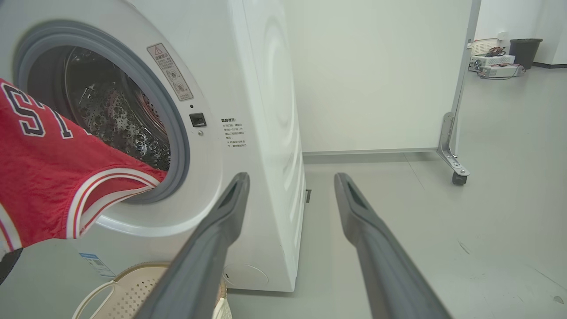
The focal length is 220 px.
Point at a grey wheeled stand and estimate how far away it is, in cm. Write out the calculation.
Pixel: (461, 172)
Endpoints: (443, 123), (459, 184)
Size in the image = sqrt((459 - 443)^2 + (184 - 123)^2) = 63 px
Actual size ≈ 24.1 cm
Distance = focal length * actual size / size in the image = 220 * 24.1 / 63 = 84.2 cm
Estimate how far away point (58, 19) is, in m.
0.273
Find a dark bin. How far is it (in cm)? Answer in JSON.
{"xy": [518, 44], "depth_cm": 188.8}
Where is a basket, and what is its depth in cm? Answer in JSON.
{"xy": [133, 284], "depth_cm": 48.8}
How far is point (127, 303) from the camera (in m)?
0.475
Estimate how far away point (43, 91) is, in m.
0.373
